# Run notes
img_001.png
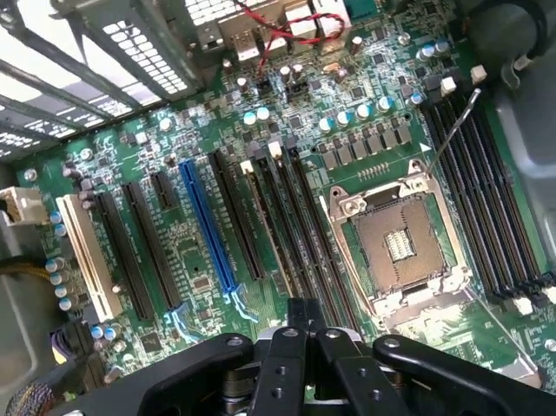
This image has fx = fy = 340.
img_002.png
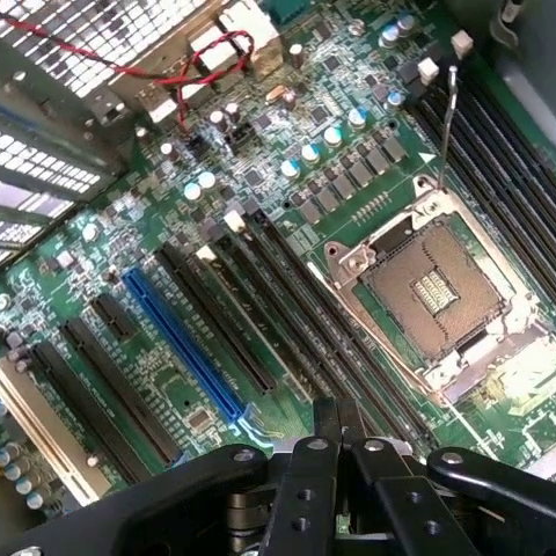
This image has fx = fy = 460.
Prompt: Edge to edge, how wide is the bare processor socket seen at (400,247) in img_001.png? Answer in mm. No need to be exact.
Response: 75mm

